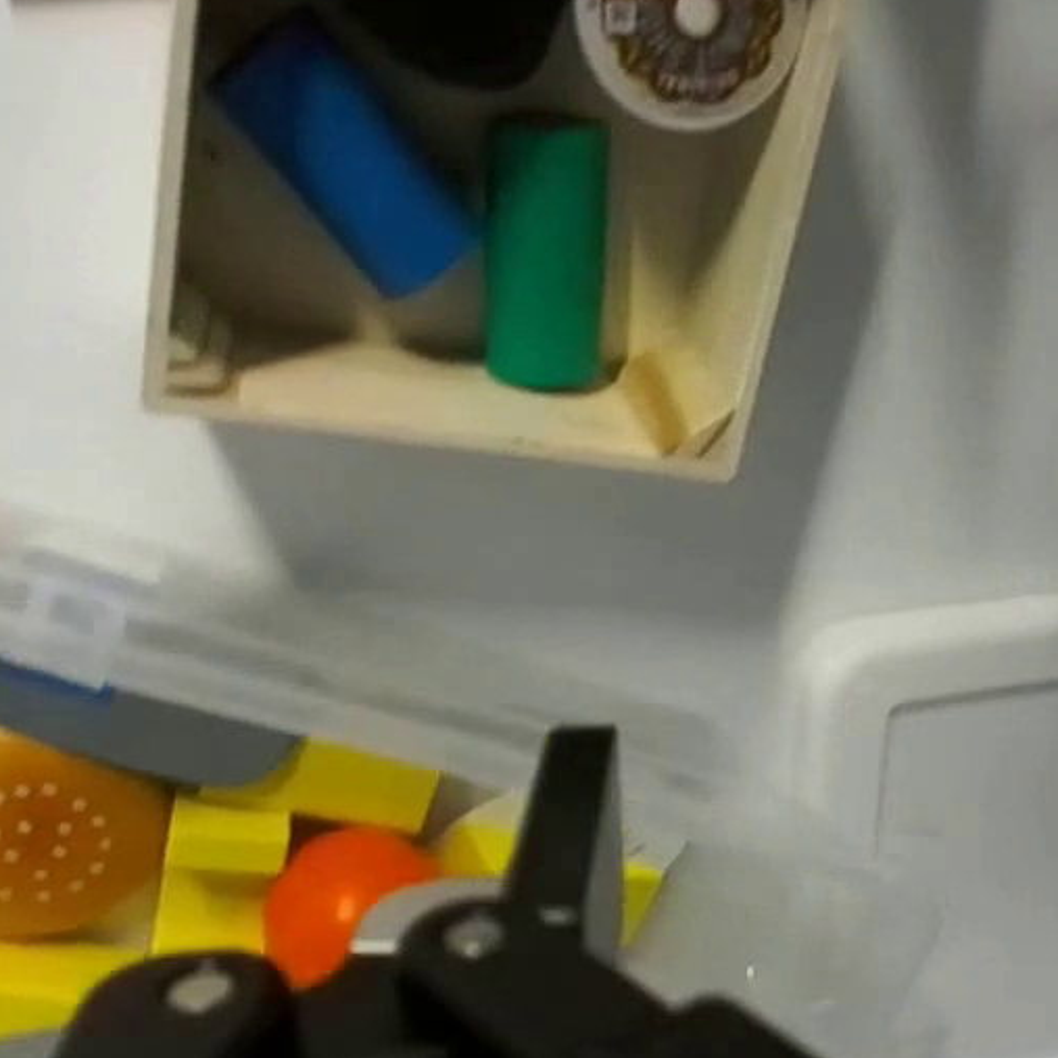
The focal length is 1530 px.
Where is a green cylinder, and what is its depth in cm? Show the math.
Location: (545, 151)
Edges: (540, 391), (550, 118)
Size in pixels = √((550 − 540)² + (391 − 118)²) = 273 px
Actual size ≈ 6.4 cm
Distance = focal length × actual size ÷ size in pixels = 1530 × 6.4 ÷ 273 = 35.9 cm
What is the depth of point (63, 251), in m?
0.358
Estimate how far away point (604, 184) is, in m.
0.363
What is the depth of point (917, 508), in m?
0.451
